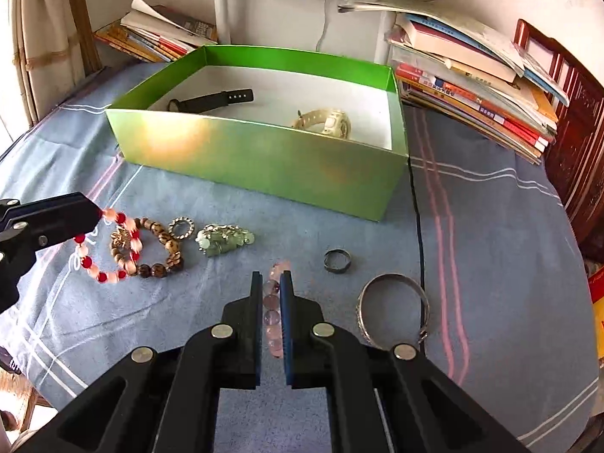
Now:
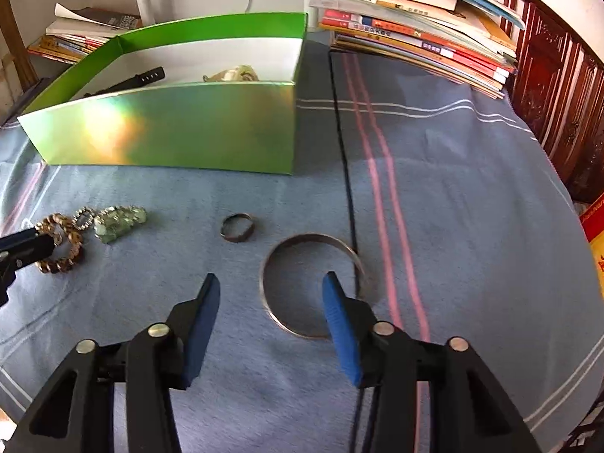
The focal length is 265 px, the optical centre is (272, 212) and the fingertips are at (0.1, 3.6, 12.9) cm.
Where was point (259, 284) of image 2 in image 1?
[357, 312]
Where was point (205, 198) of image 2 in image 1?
[306, 230]
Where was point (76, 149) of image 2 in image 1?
[165, 156]
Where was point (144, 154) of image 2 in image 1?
[240, 177]
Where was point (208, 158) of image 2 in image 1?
[305, 194]
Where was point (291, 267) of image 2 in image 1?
[379, 299]
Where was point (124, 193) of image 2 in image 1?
[224, 210]
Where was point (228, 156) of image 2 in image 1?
[324, 196]
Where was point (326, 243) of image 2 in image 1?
[404, 282]
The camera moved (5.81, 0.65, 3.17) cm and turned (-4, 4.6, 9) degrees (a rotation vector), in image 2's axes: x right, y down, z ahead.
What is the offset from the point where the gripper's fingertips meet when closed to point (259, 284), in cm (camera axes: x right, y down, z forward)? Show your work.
In image 1: (357, 312)
Lens distortion: too large to triangulate
Estimated depth: about 14.1 cm
Right of the camera = (x - centre x) * depth / focal length = (259 - 272) * 14.1 / 265 = -0.7 cm
Down from the camera = (y - centre y) * depth / focal length = (284 - 212) * 14.1 / 265 = 3.8 cm
Offset = (right, down, depth) - fingertips = (-0.7, 3.8, 14.1) - (0.1, 3.6, 12.9) = (-0.8, 0.2, 1.2) cm
Between the fingers? maybe
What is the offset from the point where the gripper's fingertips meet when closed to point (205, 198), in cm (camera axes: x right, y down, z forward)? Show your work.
In image 1: (306, 230)
Lens distortion: small
With the camera's turn undone = (306, 230) rotated by (4, -4.6, -9) degrees = (286, 208)
Parallax in x = 286 - 205 = 81 px
Pixels from centre = 286 - 272 = 14 px
Depth = (focal length * move right - pixels from centre * move ahead) / parallax = (265 * 5.81 - 14 * 3.17) / 81 = (1539.65 - 44.38) / 81 = 1495.27 / 81 = 18.5 cm
Right of the camera = (x - centre x) * depth / focal length = (205 - 272) * 18.5 / 265 = -4.7 cm
Down from the camera = (y - centre y) * depth / focal length = (198 - 212) * 18.5 / 265 = -1.0 cm
Offset = (right, down, depth) - fingertips = (-4.7, -1.0, 18.5) - (0.1, 3.6, 12.9) = (-4.8, -4.6, 5.6) cm
Between the fingers? no
